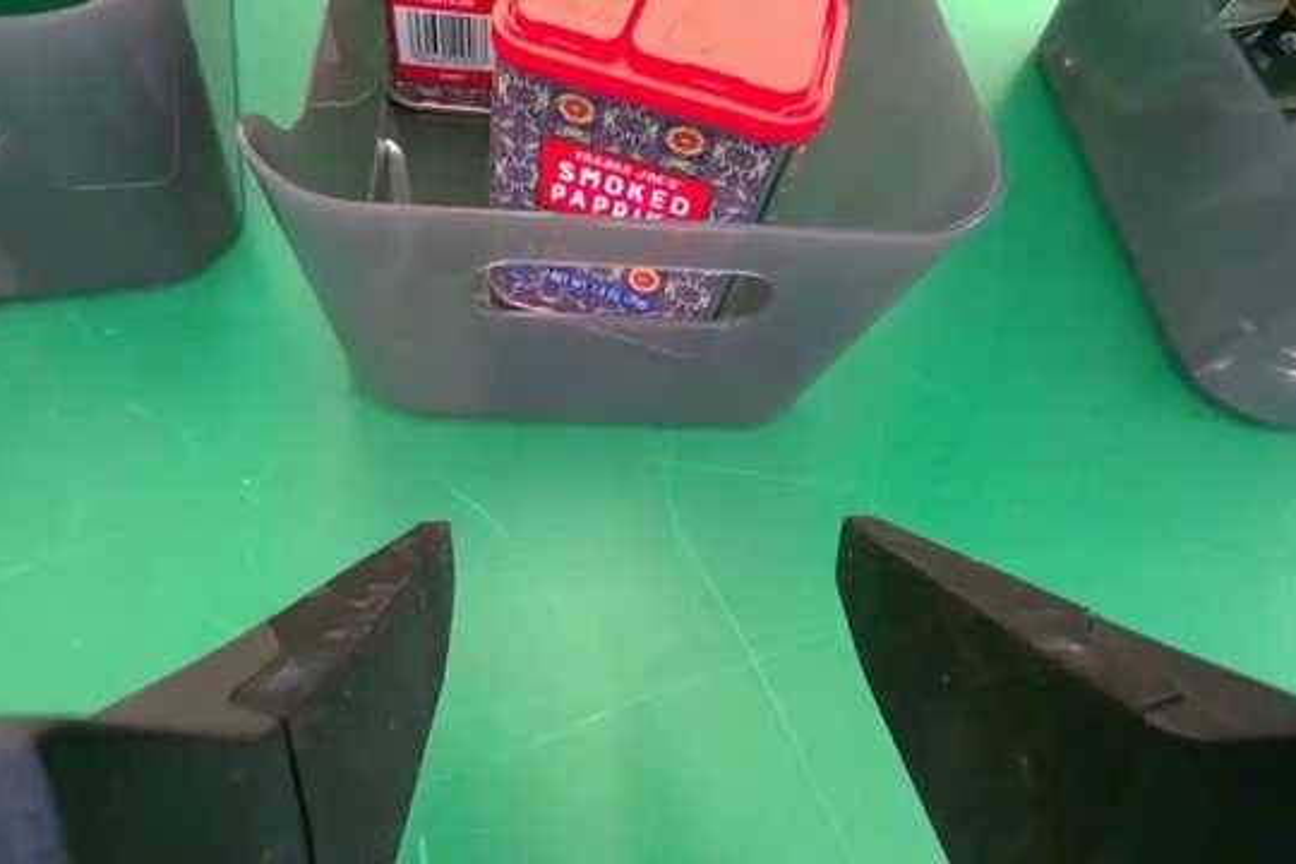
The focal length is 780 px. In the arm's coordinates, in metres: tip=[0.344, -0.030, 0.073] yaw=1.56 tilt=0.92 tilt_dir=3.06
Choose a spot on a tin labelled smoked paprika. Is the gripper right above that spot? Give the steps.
Tin labelled smoked paprika: pixel (666, 157)
Spot straight below the gripper: (574, 709)
Error right in the image ≈ 0.011 m
Error up in the image ≈ 0.093 m
Image right, in the arm's axes = (cos(yaw), sin(yaw)) = (cos(1.56), sin(1.56)) = (0.011, 1.000)
Image up, in the arm's axes = (-sin(yaw), cos(yaw)) = (-1.000, 0.011)
Move = error right · image right + error up · image up = 0.011 · (0.011, 1.000) + 0.093 · (-1.000, 0.011) = (-0.093, 0.012) m
New position = tip + move = (0.344, -0.030) + (-0.093, 0.012) = (0.251, -0.018) m
Length of the move = √((-0.093)² + 0.012²) = 0.094 m
Lined up (within 0.02 m)? 0.094 ≥ 0.02, so no
